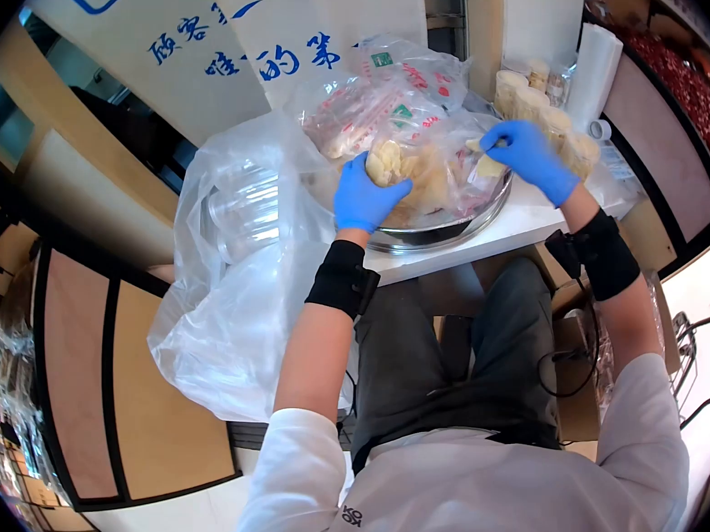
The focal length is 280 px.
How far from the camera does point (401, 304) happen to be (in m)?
0.539

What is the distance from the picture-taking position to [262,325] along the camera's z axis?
12.95 inches

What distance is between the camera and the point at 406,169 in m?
0.399

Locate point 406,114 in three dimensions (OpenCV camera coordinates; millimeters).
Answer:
(121, -359, 582)

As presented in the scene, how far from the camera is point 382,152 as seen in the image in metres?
0.395

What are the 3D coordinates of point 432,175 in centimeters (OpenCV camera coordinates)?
(14.4, -17.0, 48.8)

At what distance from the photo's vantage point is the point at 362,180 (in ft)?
1.334

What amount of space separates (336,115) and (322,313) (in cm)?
46.6

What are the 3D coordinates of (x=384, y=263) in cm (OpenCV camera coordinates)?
(5.3, -0.5, 50.0)

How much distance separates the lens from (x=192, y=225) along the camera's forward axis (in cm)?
43.5

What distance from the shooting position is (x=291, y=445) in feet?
0.733

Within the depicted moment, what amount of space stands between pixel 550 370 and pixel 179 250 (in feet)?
2.401

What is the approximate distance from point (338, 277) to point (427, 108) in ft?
1.654

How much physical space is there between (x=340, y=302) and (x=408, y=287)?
0.233 metres

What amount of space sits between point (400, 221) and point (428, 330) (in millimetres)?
225

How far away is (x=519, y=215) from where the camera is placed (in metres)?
0.465

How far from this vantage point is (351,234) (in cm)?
38.0

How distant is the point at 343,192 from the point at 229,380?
0.315m
